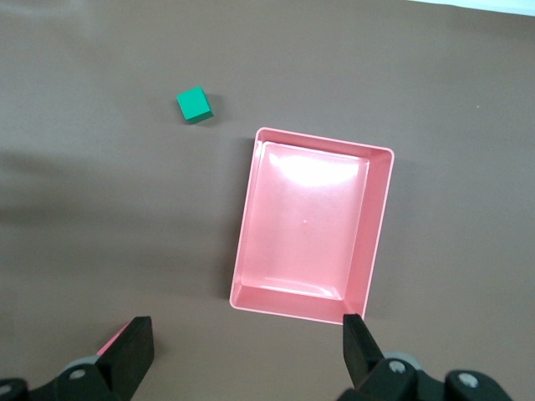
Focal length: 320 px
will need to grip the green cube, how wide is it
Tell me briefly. My estimate is 5.1 centimeters.
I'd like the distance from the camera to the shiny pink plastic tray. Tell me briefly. It's 65.5 centimeters away.
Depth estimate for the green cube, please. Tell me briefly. It's roughly 59.2 centimeters from the lens.
